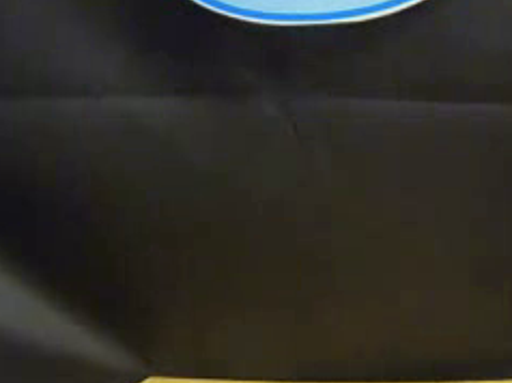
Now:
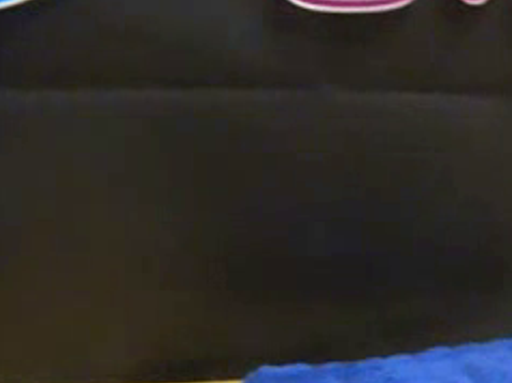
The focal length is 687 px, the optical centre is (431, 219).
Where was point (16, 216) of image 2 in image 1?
[358, 215]
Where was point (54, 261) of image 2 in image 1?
[391, 259]
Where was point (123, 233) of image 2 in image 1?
[462, 235]
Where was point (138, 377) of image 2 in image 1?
[454, 371]
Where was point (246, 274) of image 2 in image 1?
out of view
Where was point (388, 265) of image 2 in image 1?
out of view
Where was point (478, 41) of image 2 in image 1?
out of view
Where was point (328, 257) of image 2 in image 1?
out of view
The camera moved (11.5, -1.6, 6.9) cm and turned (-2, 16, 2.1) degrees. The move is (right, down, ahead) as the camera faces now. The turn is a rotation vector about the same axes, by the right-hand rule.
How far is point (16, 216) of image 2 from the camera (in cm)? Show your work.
Match in image 1: (358, 215)
Lens distortion: too large to triangulate
Depth ~ 50.3 cm
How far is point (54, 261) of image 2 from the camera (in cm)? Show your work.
Match in image 1: (391, 259)
Lens distortion: too large to triangulate
Depth ~ 52.7 cm
